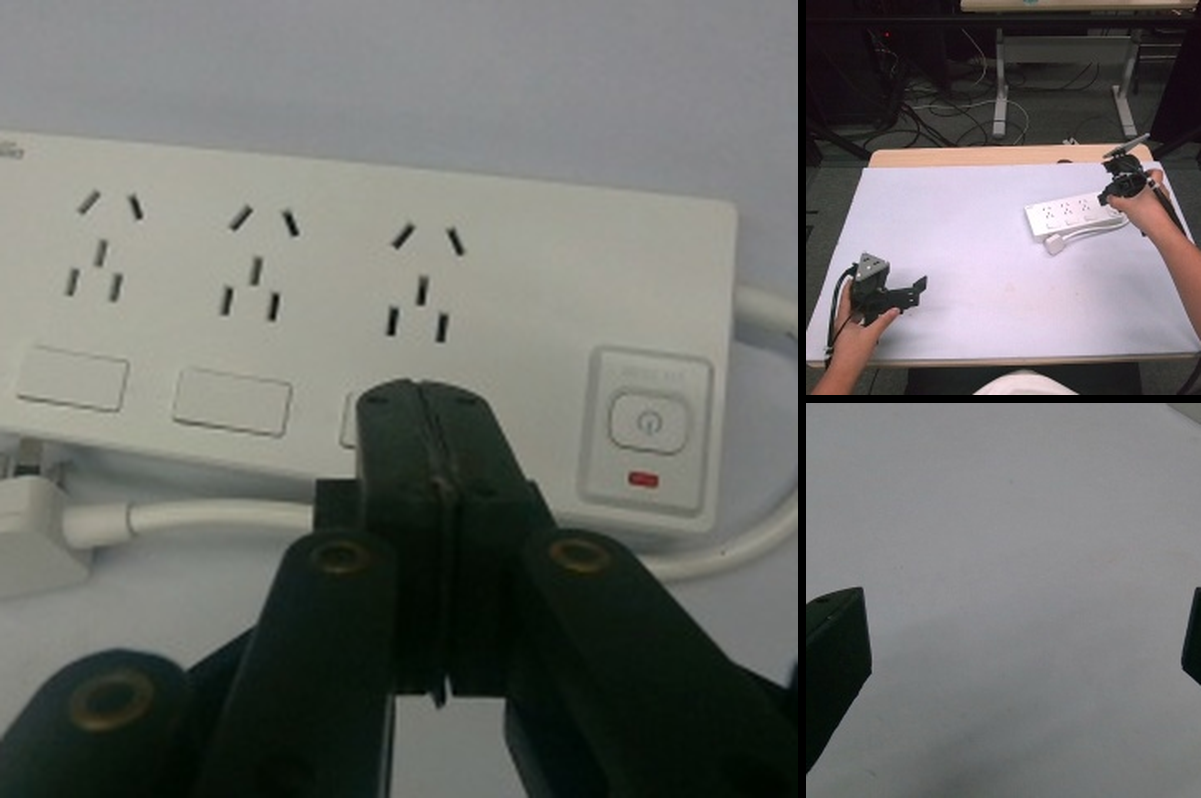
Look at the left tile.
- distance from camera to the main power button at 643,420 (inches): 6.7
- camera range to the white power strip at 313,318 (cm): 18.7
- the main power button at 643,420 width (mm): 18
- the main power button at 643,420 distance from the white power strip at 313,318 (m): 0.085
